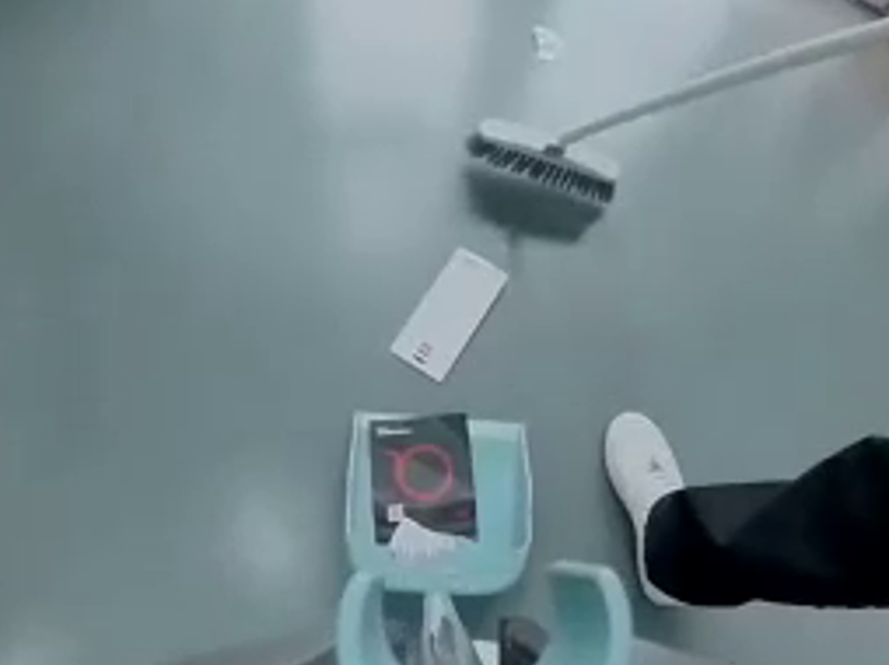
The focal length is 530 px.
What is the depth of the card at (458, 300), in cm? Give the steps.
Physical size ≈ 21.3 cm
Opposite edges: (413, 369), (484, 261)
Size in pixels = sqrt((484 - 413)^2 + (369 - 261)^2) = 129 px
Depth = focal length * physical size / size in pixels = 530 * 21.3 / 129 = 87.5 cm
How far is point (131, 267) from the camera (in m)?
0.78
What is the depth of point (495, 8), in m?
1.00
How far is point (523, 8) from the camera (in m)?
1.01
